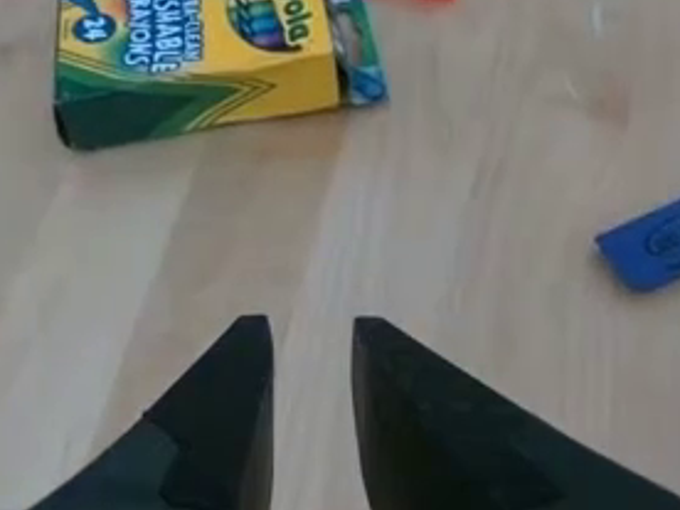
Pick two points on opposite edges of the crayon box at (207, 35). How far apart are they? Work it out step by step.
Real size: about 11.8 cm
Edges: (57, 61), (363, 9)
Size in pixels = sqrt((363 - 57)^2 + (61 - 9)^2) = 310 px
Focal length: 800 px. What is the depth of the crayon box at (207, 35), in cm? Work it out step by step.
Depth = focal length * real size / size in pixels = 800 * 11.8 / 310 = 30.5 cm
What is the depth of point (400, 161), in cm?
27.1
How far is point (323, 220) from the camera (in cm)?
26.2
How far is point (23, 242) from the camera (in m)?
0.272
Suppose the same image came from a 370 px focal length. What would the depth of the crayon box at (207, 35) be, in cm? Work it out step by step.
Depth = focal length * real size / size in pixels = 370 * 11.8 / 310 = 14.1 cm
